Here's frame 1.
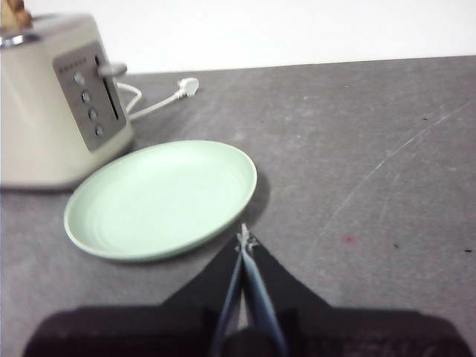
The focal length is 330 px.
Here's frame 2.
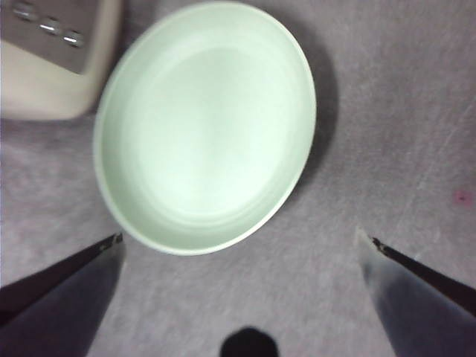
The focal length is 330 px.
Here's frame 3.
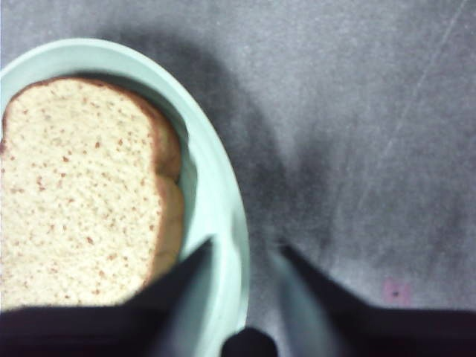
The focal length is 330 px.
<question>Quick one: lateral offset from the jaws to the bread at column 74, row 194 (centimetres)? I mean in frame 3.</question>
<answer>About 8.1 cm left.</answer>
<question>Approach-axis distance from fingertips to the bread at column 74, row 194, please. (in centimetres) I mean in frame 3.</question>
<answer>Approximately 3.2 cm.</answer>
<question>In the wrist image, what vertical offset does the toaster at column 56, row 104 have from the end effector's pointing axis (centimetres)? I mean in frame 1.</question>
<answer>Looks like 1.6 cm up.</answer>
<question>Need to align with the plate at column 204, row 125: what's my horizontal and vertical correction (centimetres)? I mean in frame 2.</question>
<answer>3.2 cm left and 1.4 cm up should do it.</answer>
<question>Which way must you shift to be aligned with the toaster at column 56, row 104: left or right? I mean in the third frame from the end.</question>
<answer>Pretty sure it's left.</answer>
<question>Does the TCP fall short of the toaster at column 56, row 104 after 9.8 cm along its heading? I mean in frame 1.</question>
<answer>Yes</answer>
